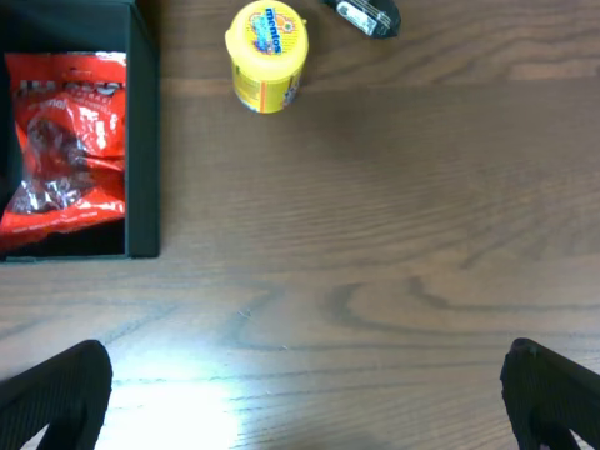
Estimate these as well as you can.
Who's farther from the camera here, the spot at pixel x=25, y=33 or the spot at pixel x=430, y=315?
The spot at pixel x=430, y=315
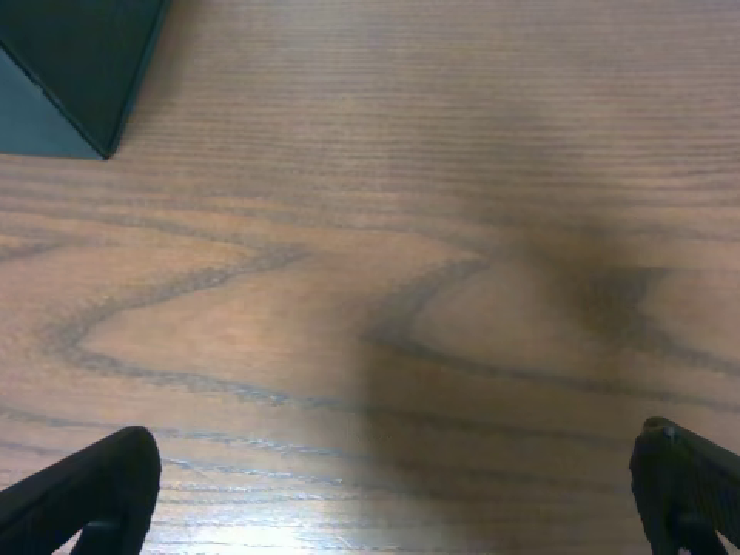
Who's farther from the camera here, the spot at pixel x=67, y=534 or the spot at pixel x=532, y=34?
The spot at pixel x=532, y=34
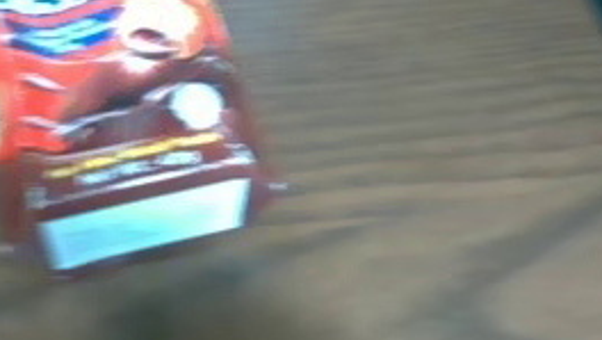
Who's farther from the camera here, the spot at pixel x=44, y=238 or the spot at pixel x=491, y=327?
The spot at pixel x=491, y=327
